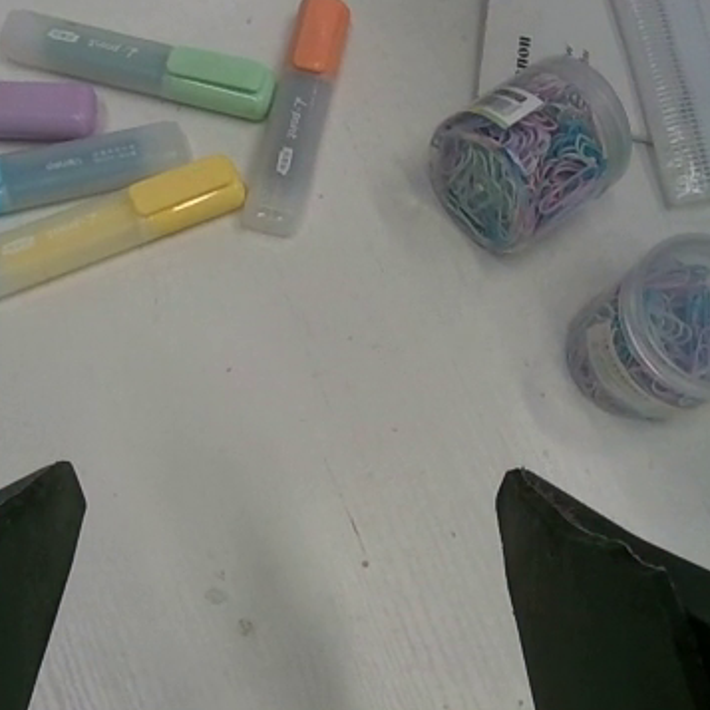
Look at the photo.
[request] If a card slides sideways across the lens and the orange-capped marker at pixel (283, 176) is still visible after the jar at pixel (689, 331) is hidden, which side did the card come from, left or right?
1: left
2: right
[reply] 2
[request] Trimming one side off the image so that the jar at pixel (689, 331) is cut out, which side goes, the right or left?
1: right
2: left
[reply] 1
